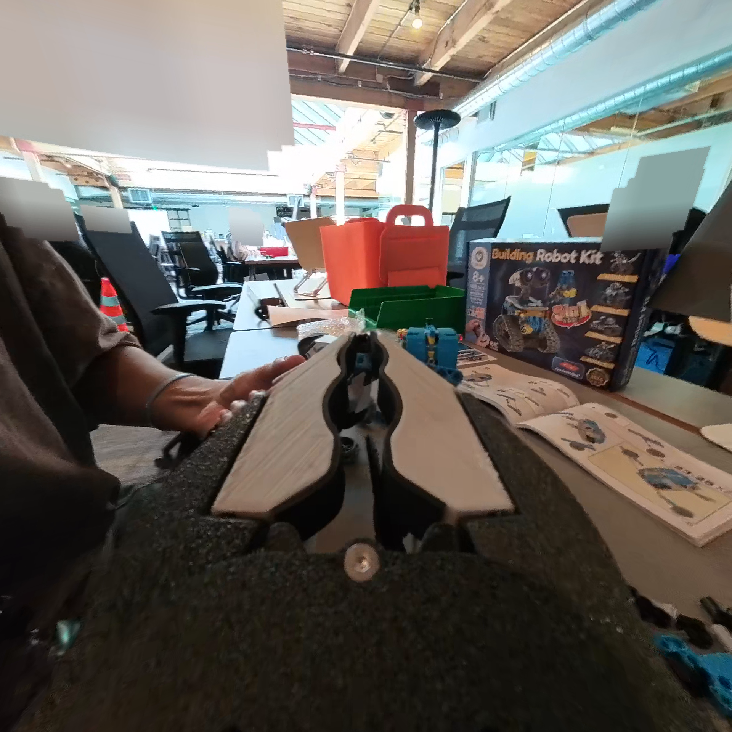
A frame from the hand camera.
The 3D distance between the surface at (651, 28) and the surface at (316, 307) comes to 4657 mm.
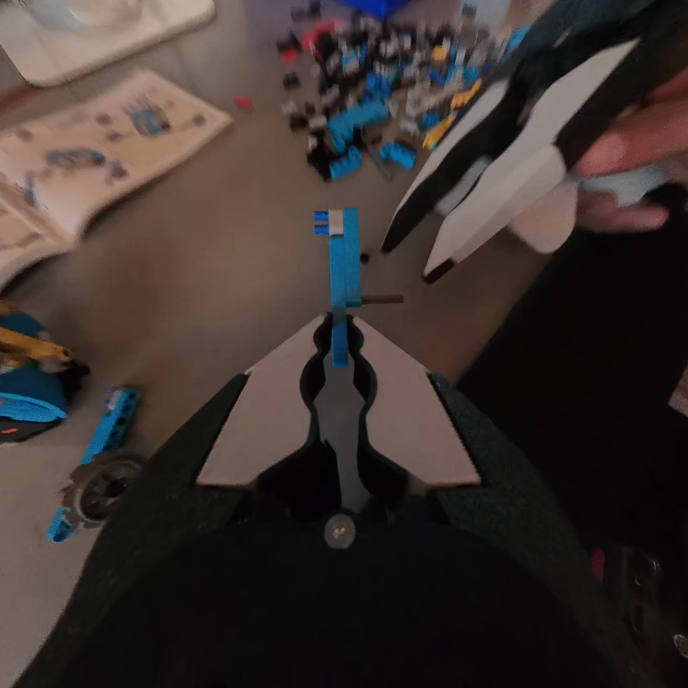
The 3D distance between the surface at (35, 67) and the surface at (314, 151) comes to 328 mm.
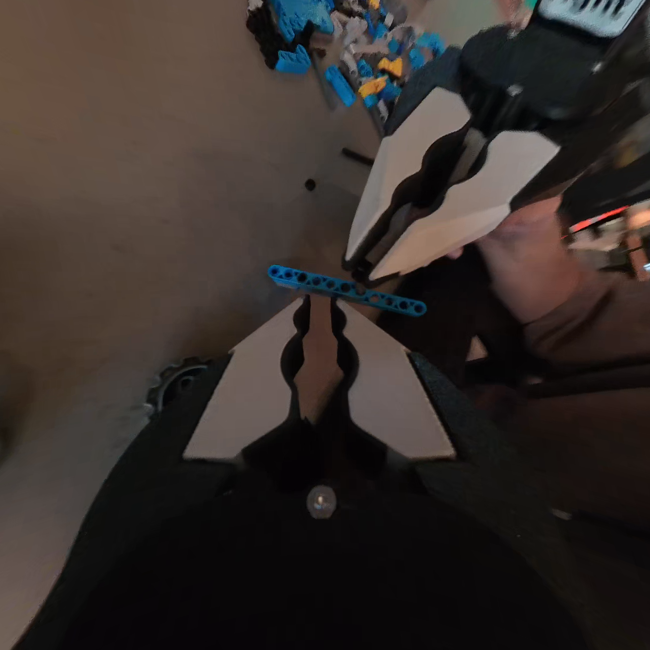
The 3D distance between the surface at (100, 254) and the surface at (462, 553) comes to 159 mm.
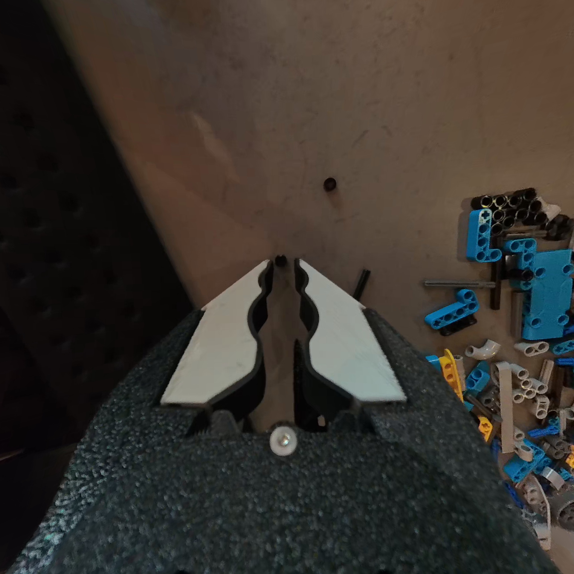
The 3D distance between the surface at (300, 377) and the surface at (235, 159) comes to 148 mm.
